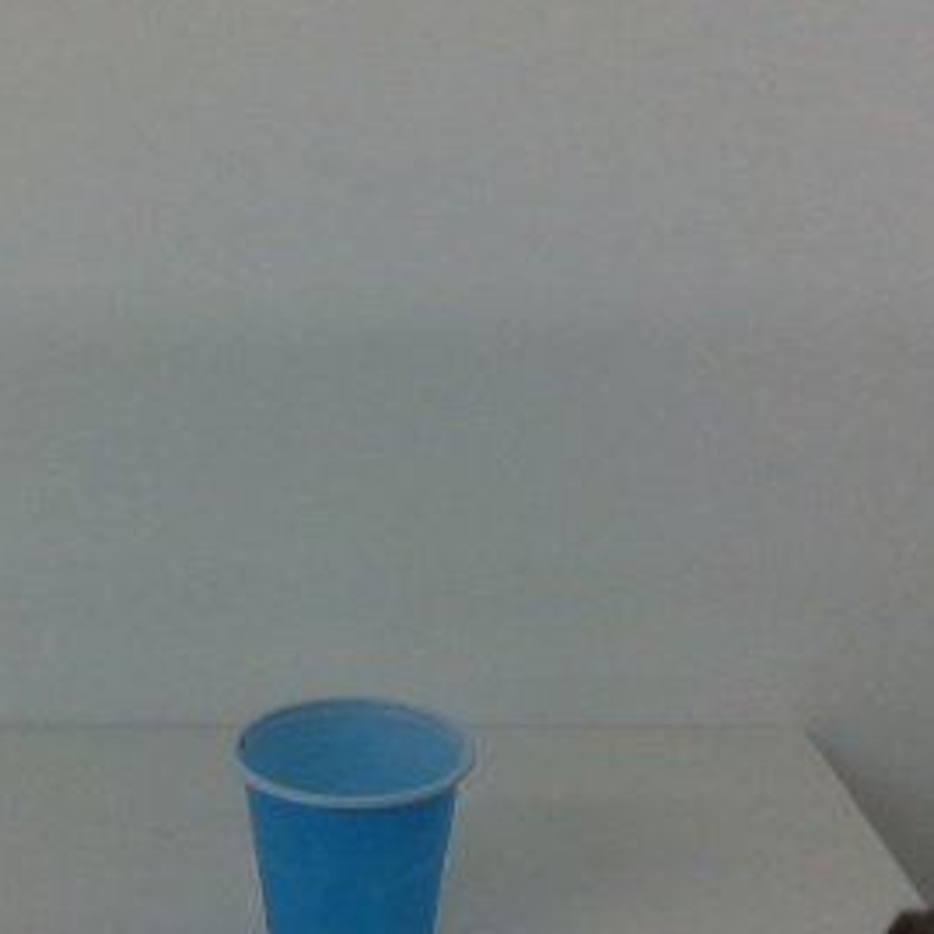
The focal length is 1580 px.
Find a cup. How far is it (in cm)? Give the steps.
Position in the image: (348, 848)
Edges: (257, 855), (446, 855)
Span in pixels = 446 - 257 = 189 px
Actual span ≈ 5.5 cm
Distance from the camera = focal length × actual span / span in pixels = 1580 × 5.5 / 189 = 46.0 cm
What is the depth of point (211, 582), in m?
0.653
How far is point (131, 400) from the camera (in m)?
0.623
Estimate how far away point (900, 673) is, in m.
0.677
